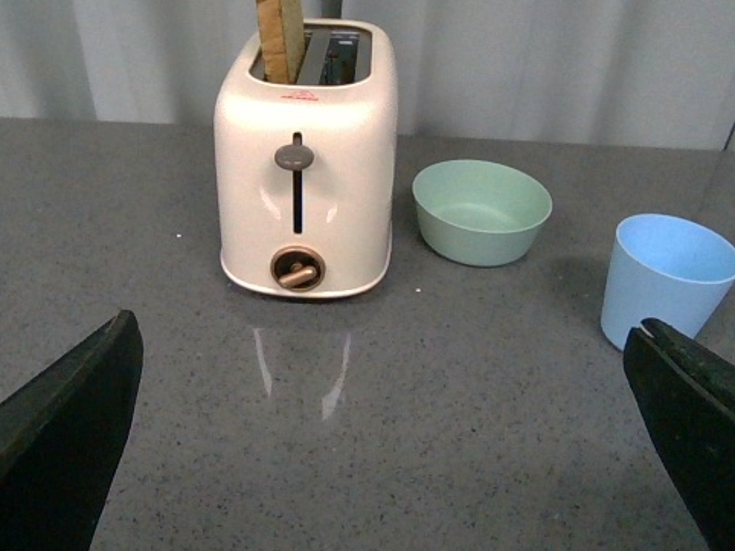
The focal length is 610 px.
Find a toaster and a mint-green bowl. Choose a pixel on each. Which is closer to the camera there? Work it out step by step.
Toaster: at (305, 147), depth ≈ 38.3 cm
Mint-green bowl: at (482, 211), depth ≈ 58.5 cm
Compare the depths: 38.3 < 58.5
Answer: toaster
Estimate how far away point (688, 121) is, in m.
0.70
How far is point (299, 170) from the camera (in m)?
0.39
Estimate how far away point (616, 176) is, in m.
0.67
